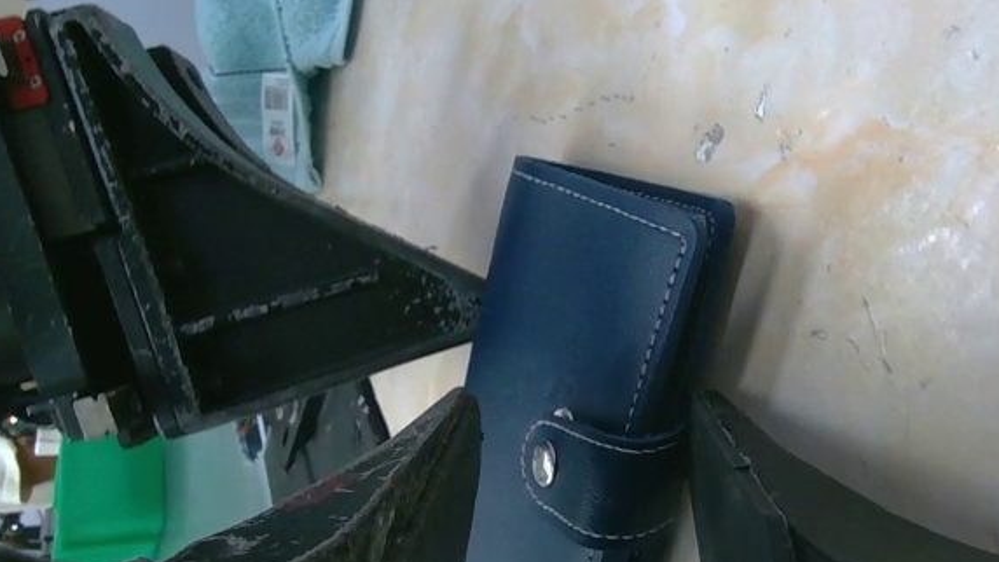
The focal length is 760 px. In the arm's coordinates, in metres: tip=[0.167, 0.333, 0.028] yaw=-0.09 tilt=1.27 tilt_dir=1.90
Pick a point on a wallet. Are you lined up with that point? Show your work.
Wallet: at (605, 294)
Spot straight below the gripper: (602, 402)
Offset right in the image: about 0.002 m
Offset up in the image: about 0.021 m
Image right, in the arm's axes = (cos(yaw), sin(yaw)) = (cos(-0.09), sin(-0.09)) = (0.996, -0.090)
Image up, in the arm's axes = (-sin(yaw), cos(yaw)) = (0.090, 0.996)
Move = offset right * image right + offset up * image up = 0.002 * (0.996, -0.090) + 0.021 * (0.090, 0.996) = (0.004, 0.021) m
Target = tip + move = (0.167, 0.333) + (0.004, 0.021) = (0.171, 0.354) m
Distance to move = sqrt(0.004^2 + 0.021^2) = 0.021 m
Lined up (within 0.02 m)? 0.021 >= 0.02, so no
